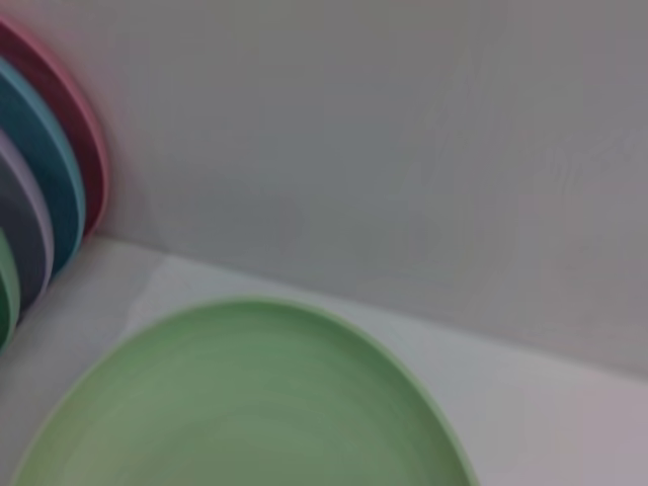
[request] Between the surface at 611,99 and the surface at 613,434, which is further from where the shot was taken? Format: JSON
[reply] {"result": "surface at 613,434"}
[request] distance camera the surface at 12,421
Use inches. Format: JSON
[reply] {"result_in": 14.9}
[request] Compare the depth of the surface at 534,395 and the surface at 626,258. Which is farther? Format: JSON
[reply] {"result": "surface at 534,395"}
